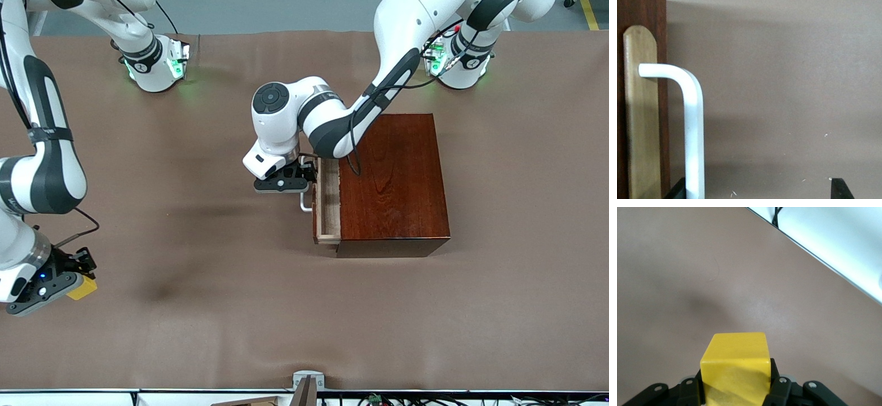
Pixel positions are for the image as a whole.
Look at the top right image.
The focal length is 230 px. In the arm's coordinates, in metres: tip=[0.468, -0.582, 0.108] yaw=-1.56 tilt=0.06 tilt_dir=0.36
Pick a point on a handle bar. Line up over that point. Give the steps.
Handle bar: at (693, 159)
Where the gripper would land: (772, 155)
Offset right in the picture ≈ -0.036 m
Offset up in the picture ≈ 0.035 m
Picture right, in the arm's axes = (cos(yaw), sin(yaw)) = (cos(-1.56), sin(-1.56)) = (0.011, -1.000)
Picture up, in the arm's axes = (-sin(yaw), cos(yaw)) = (1.000, 0.011)
Move = offset right × picture right + offset up × picture up = -0.036 × (0.011, -1.000) + 0.035 × (1.000, 0.011) = (0.035, 0.036) m
Target = tip + move = (0.468, -0.582) + (0.035, 0.036) = (0.503, -0.546) m
Distance to move = √(0.035² + 0.036²) = 0.050 m
Already lined up (within 0.02 m)? 0.050 ≥ 0.02, so no
